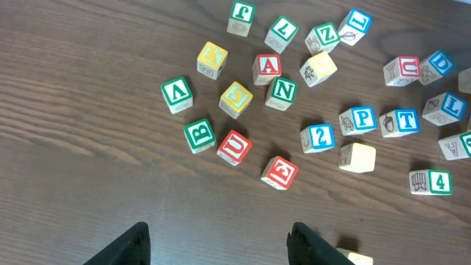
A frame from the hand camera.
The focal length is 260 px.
When the gripper slides sideways to push the red-lettered cube near (267, 63), which side of the gripper trails, right or left, from the camera's view? Answer: left
In the camera image, which way should you move to go from the yellow-topped cube near (317, 69) toward the red-edged block near (235, 146), left or right? Answer: left
Someone named the side of the yellow-topped cube near (317, 69) that the yellow-faced cube near (237, 97) is on and got it wrong. Which side did they name, right or left? Answer: right
